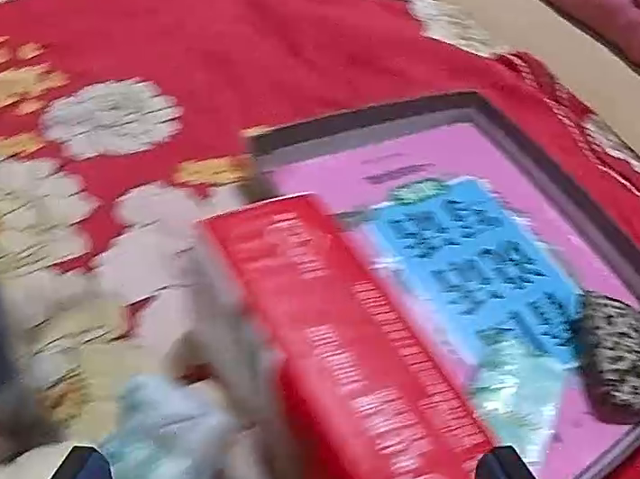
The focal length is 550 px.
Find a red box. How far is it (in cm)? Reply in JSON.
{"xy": [375, 438], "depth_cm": 20.3}
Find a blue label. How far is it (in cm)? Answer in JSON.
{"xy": [461, 250], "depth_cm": 37.3}
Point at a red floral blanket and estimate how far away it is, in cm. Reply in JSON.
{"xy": [224, 48], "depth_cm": 49.5}
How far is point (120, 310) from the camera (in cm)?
31.8
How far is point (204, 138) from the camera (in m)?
0.418
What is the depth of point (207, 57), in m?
0.485
